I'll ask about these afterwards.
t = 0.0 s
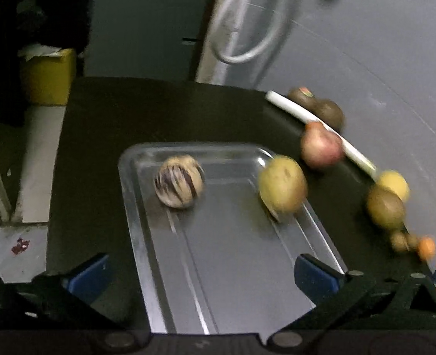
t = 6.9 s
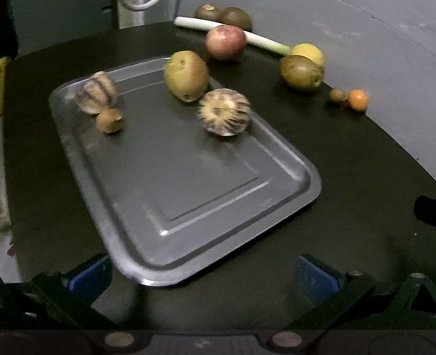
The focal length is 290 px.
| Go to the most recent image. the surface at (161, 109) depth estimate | 0.340 meters |
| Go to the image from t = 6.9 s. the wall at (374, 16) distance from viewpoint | 0.323 meters |
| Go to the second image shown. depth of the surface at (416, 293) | 0.080 meters |
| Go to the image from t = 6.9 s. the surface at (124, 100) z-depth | 0.345 meters |
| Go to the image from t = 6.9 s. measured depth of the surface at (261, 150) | 0.309 meters |
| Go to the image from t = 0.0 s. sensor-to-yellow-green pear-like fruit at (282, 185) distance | 0.293 meters |
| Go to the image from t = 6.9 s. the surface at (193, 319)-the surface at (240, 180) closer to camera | The surface at (193, 319) |
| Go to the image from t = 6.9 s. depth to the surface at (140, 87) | 0.366 meters |
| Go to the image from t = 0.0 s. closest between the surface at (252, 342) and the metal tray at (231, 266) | The surface at (252, 342) |
